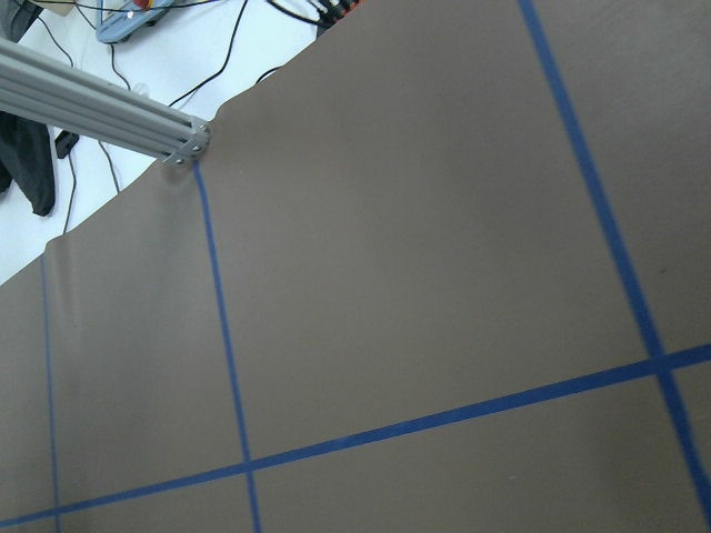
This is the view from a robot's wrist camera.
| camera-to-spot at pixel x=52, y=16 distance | 116.1 cm. |
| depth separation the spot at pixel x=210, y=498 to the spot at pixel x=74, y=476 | 15.7 cm. |
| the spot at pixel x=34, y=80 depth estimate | 46.6 cm. |
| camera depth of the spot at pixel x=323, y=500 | 47.8 cm. |
